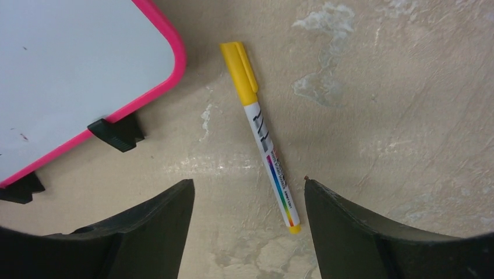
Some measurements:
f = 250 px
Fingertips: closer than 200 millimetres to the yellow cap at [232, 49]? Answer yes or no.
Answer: yes
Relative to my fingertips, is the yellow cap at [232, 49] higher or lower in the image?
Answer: higher
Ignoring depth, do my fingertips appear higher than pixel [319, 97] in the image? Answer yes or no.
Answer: no
